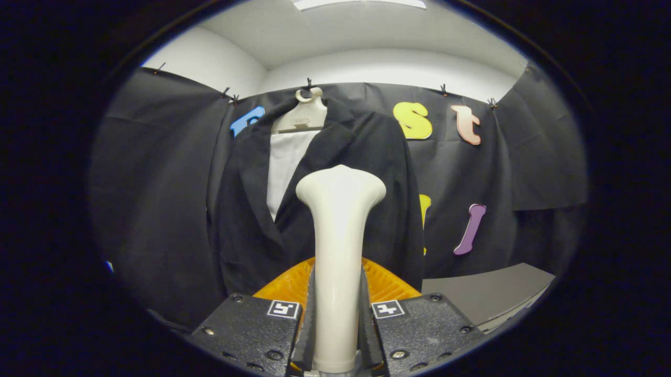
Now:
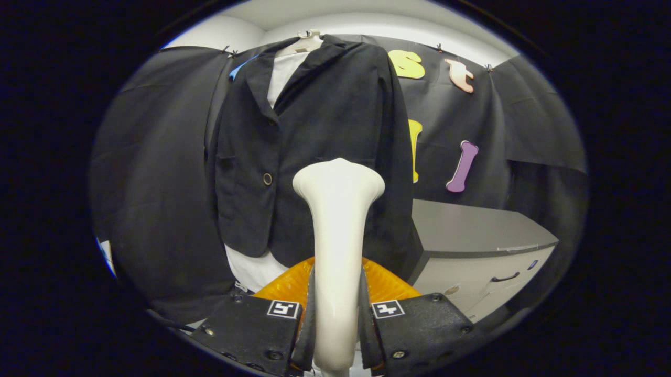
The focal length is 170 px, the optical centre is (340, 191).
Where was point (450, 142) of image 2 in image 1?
[458, 209]
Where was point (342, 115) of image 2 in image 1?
hidden
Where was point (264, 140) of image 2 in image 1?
[269, 257]
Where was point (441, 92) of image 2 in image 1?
[449, 152]
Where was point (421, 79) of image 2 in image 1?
[429, 139]
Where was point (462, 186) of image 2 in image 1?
[469, 247]
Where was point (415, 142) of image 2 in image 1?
[425, 217]
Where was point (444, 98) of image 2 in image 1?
[452, 159]
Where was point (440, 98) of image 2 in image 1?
[448, 160]
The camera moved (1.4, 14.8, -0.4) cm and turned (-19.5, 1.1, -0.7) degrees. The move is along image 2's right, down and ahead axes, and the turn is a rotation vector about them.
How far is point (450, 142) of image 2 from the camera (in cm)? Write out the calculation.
Match in image 1: (458, 209)
Lens distortion: too large to triangulate
Estimated depth ≈ 65.4 cm
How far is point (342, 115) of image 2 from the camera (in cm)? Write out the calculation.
Match in image 1: hidden, so can't triangulate
Estimated depth ≈ 26.5 cm
